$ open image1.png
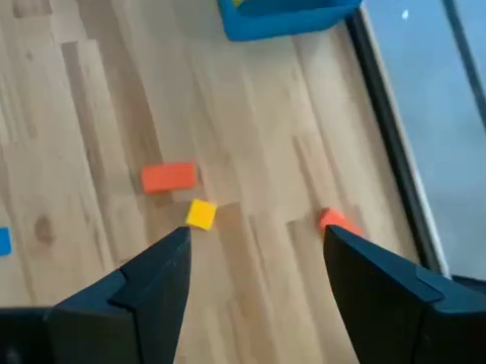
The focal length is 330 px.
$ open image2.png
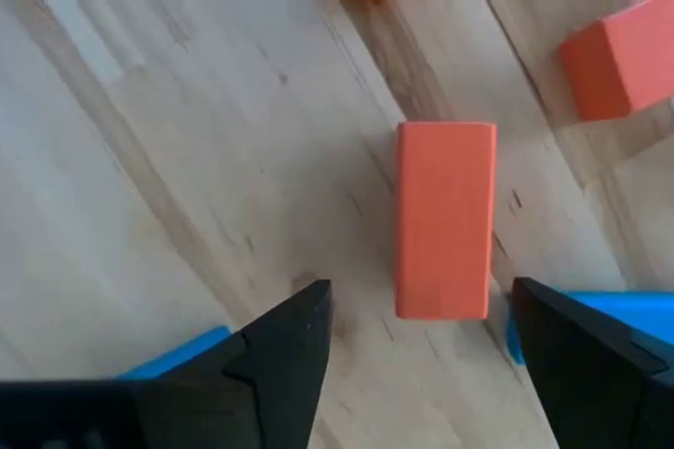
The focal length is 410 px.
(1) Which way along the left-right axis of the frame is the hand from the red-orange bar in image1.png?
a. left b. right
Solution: b
